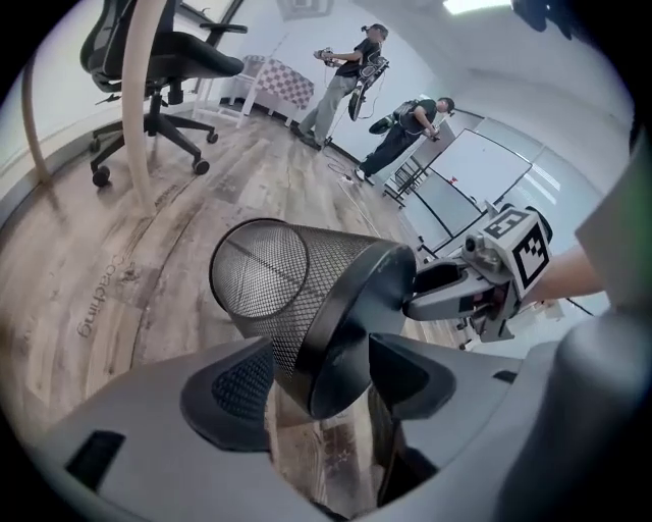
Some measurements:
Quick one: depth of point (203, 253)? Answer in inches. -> Point (203, 253) sits about 13.4 inches away.
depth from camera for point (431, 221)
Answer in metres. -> Point (431, 221) sits about 1.876 metres away.
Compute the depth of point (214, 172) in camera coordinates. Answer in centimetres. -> That's 52.4 centimetres.
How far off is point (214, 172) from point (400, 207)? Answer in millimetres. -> My estimate is 2793 millimetres.
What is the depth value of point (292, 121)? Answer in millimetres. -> It's about 2117 millimetres away.
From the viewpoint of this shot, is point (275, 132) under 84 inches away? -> Yes.
